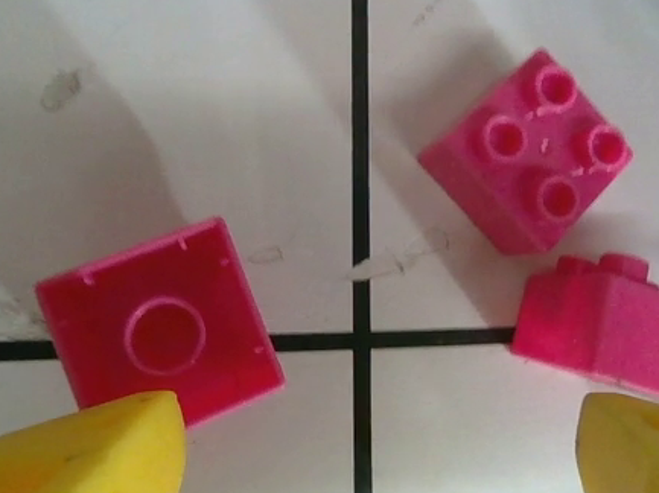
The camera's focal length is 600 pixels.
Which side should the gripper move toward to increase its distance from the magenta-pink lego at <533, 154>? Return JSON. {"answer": "left"}
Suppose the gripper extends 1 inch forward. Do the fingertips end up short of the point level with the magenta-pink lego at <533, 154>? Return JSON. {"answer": true}
